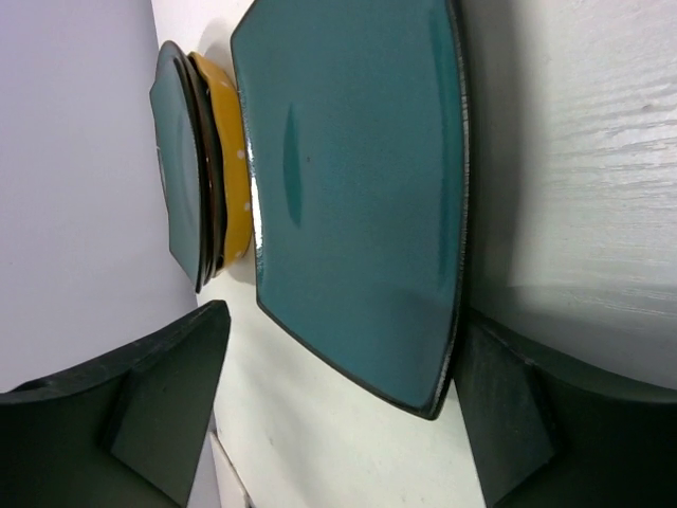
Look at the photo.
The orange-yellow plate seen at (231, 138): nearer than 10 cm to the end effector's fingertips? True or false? False
